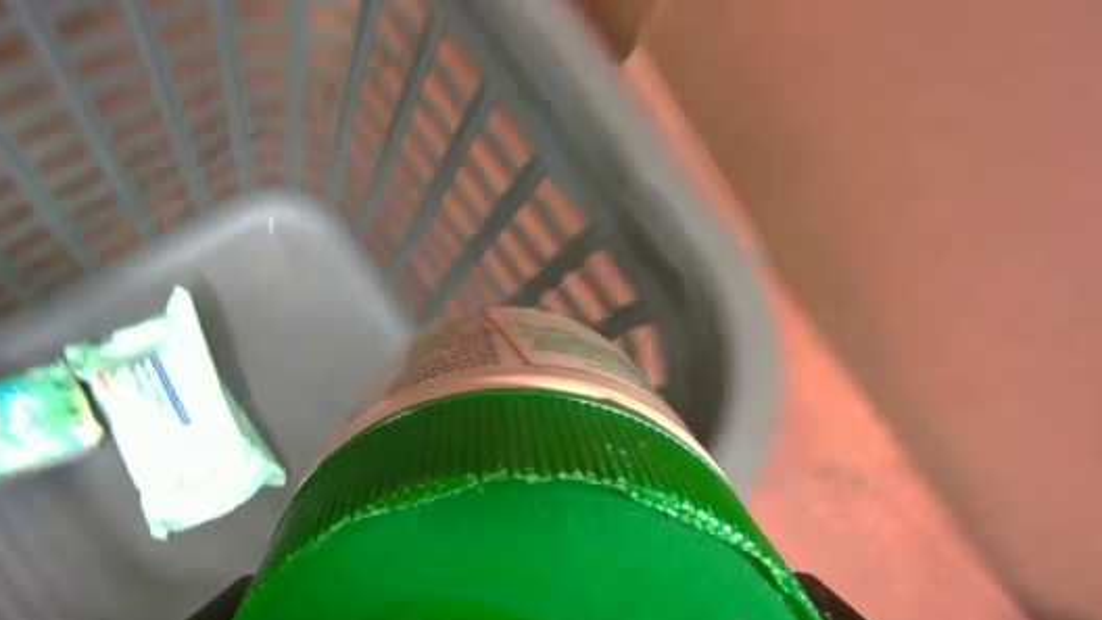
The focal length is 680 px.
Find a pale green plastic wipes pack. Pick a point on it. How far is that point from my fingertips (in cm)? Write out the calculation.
Where the fingertips would meet: at (480, 617), depth ≈ 9.5 cm
Pale green plastic wipes pack: at (199, 458), depth ≈ 39.0 cm
Forward = object depth - fingertip depth = 39.0 - 9.5 = 29.5 cm
Right of the fingertips ≈ -16.5 cm
Down from the fingertips ≈ 1.3 cm
Distance = sqrt(forward^2 + right^2 + down^2) = sqrt(29.5^2 + (-16.5)^2 + 1.3^2) = 33.8 cm
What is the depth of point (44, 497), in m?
0.385
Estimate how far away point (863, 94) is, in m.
0.459
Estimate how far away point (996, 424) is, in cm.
51.4
